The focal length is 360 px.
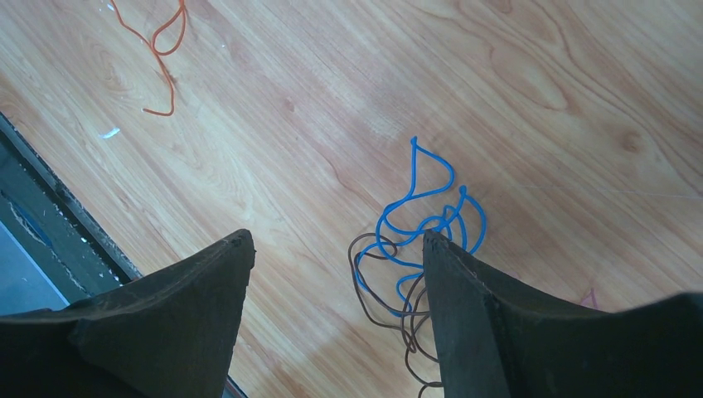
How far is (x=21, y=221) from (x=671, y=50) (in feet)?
2.01

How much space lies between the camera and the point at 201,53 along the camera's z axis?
249 mm

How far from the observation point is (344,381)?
282 millimetres

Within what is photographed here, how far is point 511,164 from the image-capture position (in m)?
0.18

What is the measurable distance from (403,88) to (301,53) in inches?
2.68

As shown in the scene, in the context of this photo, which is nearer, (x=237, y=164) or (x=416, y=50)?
(x=416, y=50)

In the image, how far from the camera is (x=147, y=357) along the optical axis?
7.3 cm

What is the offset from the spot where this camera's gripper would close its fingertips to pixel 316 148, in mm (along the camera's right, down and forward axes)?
(-15, -49, 81)

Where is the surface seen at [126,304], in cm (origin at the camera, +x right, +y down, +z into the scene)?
(-4.6, 2.2, 7.3)

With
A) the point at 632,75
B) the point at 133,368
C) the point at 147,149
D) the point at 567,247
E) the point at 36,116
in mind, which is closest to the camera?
the point at 133,368

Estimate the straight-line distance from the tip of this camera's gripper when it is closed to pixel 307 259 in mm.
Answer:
118

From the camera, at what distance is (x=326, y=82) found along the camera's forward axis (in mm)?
214

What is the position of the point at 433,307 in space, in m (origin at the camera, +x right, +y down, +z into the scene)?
(0.030, 0.039, 0.127)

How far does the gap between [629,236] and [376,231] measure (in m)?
0.13

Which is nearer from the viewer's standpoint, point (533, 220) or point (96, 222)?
point (533, 220)

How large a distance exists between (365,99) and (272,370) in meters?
0.25

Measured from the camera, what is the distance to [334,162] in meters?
0.23

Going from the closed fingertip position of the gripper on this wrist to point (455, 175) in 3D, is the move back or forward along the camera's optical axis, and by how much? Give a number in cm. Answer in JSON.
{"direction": "forward", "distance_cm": 4.7}

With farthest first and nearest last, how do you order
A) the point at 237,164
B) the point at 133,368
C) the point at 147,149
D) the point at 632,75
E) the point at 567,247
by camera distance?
the point at 147,149
the point at 237,164
the point at 567,247
the point at 632,75
the point at 133,368

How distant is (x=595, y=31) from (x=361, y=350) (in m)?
0.24

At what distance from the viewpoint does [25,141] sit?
400 mm

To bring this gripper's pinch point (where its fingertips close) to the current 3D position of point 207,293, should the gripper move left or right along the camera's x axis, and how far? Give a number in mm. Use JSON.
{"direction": "left", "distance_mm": 35}

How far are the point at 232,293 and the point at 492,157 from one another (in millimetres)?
142

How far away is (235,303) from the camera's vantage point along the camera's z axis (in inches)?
4.97

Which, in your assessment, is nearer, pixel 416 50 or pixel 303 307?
pixel 416 50

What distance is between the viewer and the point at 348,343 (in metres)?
0.27

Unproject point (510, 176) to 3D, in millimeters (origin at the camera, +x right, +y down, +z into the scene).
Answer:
(84, -11, 184)
